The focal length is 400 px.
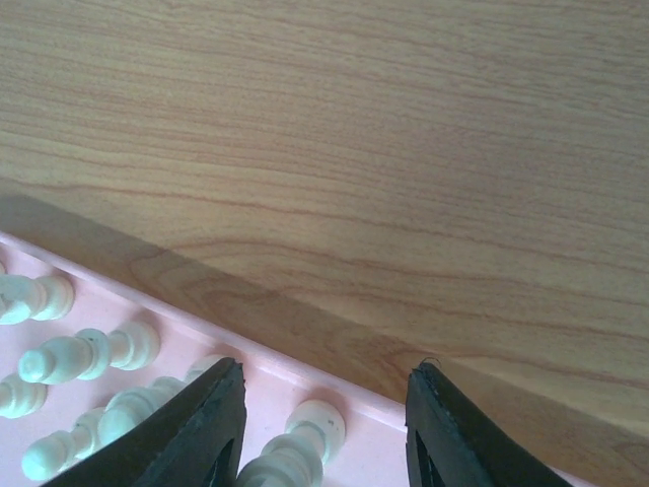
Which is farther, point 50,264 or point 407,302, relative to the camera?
point 50,264

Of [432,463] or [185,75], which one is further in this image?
[185,75]

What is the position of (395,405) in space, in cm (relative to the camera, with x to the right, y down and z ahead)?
(2.0, 4.7, 11.4)

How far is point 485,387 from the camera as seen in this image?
118 mm

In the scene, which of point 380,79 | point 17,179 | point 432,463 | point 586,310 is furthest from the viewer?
point 17,179

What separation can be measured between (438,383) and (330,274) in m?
0.061

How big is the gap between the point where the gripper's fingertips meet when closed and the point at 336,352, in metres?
0.033

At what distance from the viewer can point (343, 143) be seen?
135 mm

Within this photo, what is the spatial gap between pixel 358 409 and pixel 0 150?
180 mm

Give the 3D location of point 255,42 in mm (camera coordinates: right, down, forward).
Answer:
(-26, -75, 147)

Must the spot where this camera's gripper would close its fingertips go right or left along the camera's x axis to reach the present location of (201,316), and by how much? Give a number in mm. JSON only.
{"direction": "left", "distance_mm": 45}

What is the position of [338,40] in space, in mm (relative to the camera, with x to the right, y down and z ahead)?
(5, -72, 140)

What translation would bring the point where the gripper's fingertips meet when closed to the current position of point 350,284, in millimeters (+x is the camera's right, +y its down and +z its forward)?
(7, -20, 35)

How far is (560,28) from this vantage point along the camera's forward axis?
4.88 inches

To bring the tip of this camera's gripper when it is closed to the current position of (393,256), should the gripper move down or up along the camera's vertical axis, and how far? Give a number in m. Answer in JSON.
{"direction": "up", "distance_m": 0.030}

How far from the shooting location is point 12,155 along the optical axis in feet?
0.545

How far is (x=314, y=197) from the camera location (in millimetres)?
136

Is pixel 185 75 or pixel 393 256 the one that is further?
pixel 185 75

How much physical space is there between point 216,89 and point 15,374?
129 millimetres

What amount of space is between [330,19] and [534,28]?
0.068 m

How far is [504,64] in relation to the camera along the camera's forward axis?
12.7 cm

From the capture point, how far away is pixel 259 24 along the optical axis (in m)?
0.147

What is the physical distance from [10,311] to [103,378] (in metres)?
0.038

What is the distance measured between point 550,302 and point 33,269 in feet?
0.598

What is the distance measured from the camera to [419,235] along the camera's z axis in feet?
0.416

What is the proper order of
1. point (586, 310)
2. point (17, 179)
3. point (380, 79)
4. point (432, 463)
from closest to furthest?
point (432, 463), point (586, 310), point (380, 79), point (17, 179)

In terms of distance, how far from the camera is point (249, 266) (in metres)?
0.138
